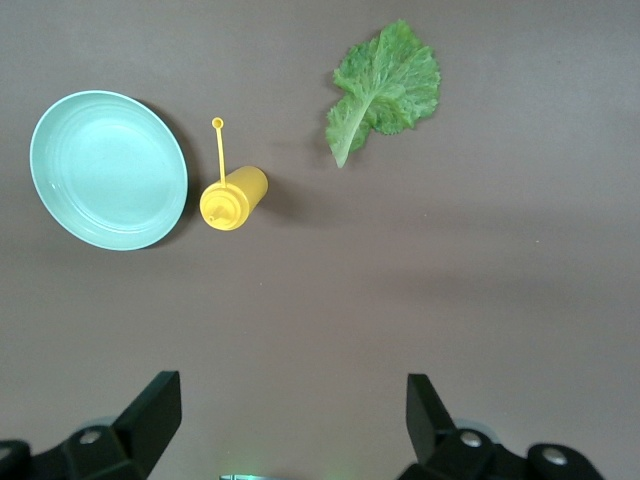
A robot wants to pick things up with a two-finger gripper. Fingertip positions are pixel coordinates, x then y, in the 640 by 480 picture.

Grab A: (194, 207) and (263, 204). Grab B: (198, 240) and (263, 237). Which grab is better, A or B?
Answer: A

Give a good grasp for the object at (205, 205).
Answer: [[197, 180], [263, 218]]

